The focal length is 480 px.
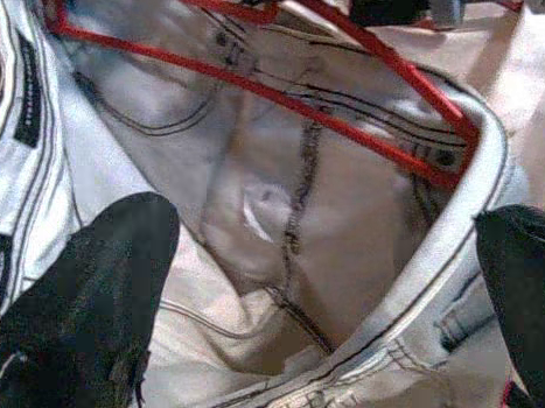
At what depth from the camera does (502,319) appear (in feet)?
0.306

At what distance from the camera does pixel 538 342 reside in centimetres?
8.0

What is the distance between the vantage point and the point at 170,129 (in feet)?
1.116

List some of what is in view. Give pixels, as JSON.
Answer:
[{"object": "red hanger", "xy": [272, 93]}]

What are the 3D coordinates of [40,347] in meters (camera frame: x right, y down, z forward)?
(-0.029, 0.018, 0.061)

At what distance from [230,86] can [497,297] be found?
0.851ft

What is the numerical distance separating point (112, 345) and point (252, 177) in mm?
272

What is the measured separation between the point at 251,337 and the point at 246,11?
0.254 meters

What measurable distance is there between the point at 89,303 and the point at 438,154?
8.83 inches

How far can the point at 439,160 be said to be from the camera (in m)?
0.255

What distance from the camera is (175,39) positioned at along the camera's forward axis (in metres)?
0.302

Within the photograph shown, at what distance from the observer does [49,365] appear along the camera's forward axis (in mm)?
61

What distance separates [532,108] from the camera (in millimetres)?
304

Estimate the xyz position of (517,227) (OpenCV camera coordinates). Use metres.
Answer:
(0.045, 0.004, 0.086)

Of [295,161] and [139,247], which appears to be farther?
[295,161]

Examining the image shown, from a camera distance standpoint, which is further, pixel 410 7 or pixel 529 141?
pixel 529 141

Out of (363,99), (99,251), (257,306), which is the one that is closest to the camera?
(99,251)

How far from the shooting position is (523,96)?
304 millimetres
